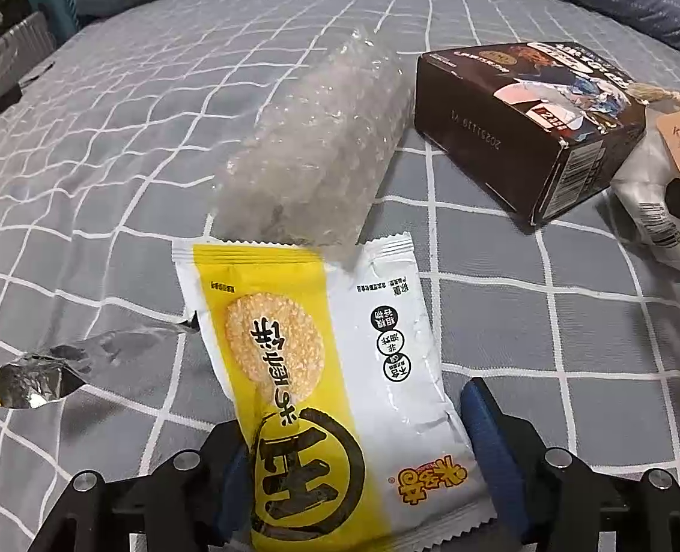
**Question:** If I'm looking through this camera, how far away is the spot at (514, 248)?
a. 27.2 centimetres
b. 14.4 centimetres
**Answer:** b

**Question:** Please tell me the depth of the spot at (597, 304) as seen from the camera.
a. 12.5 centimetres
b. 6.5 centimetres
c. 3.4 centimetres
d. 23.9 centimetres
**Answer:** a

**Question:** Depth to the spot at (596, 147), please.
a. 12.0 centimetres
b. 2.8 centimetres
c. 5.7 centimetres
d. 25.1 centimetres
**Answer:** a

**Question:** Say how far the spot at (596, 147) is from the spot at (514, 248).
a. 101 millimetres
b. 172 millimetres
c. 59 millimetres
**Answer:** c

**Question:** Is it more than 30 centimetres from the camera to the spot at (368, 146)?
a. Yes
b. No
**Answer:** b

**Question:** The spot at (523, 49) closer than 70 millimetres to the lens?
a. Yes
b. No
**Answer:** b

